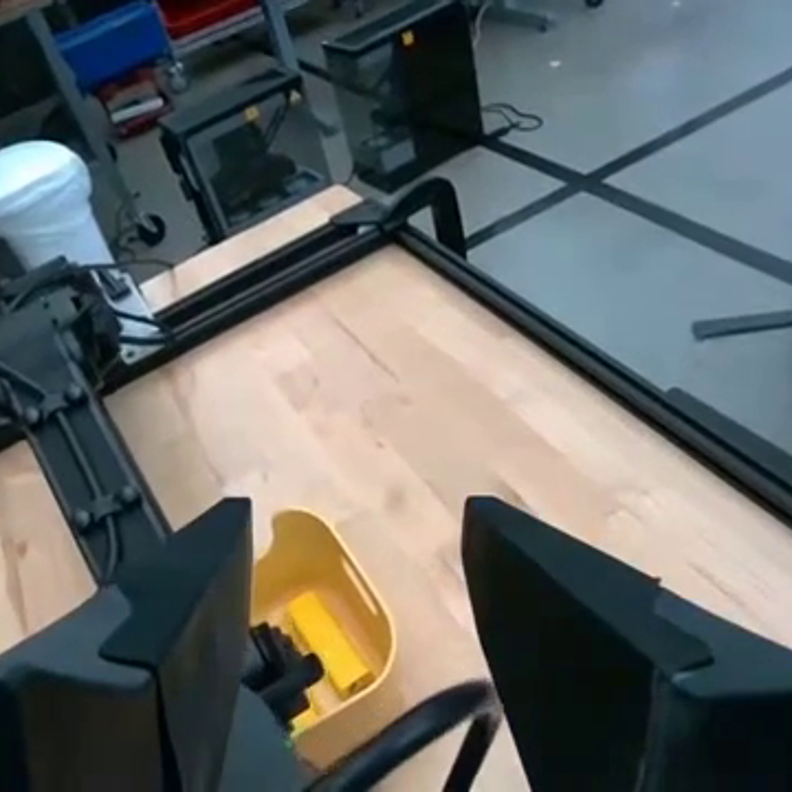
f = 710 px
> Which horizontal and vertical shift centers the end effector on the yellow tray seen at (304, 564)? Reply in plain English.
Shift it 0.5 centimetres left and 22.1 centimetres down.
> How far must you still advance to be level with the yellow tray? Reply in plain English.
Still 32.0 centimetres.
